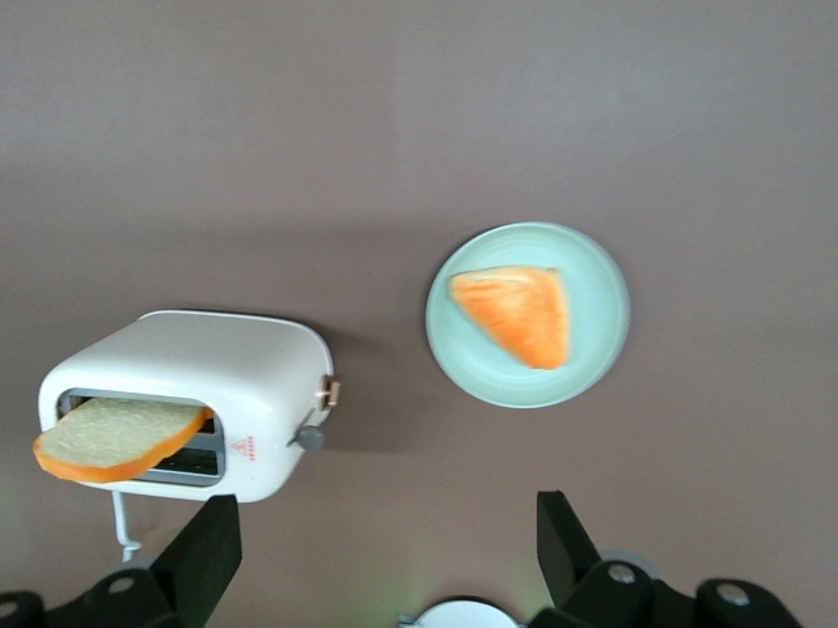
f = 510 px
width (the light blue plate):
209 millimetres
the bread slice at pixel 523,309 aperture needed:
101 millimetres
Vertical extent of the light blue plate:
17 millimetres
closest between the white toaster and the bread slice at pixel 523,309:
the white toaster
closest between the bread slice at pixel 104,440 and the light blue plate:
the bread slice
